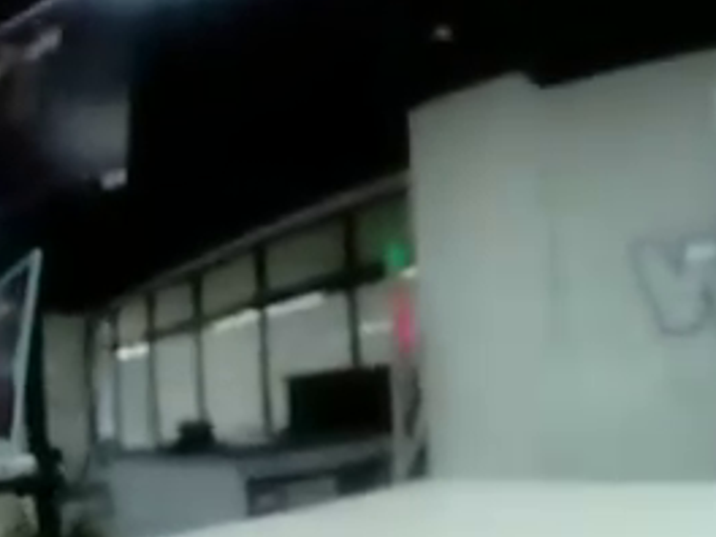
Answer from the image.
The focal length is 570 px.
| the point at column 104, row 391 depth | 501.6 cm |
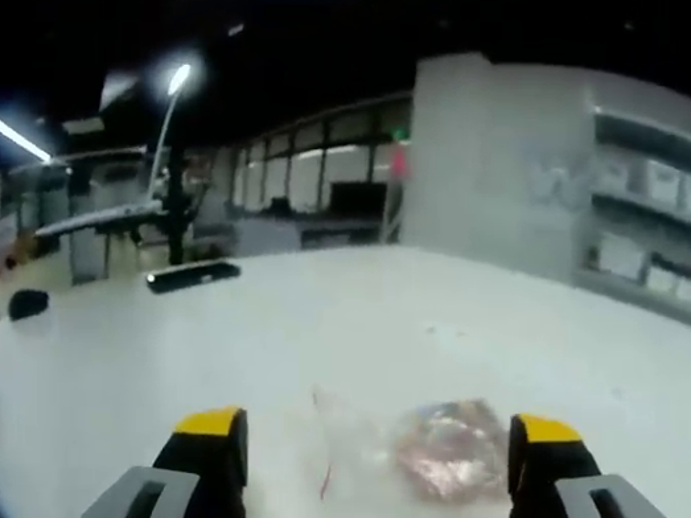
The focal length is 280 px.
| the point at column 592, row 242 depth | 158.9 cm |
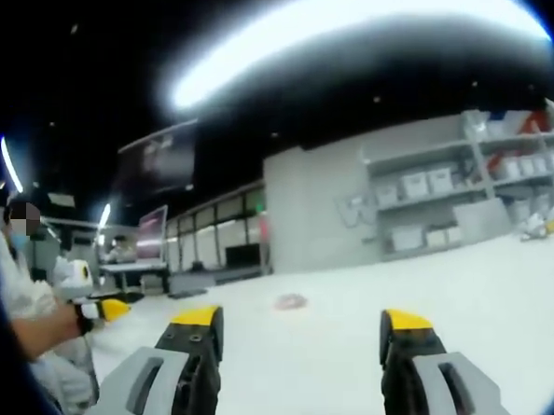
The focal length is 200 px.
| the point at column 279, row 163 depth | 335.9 cm |
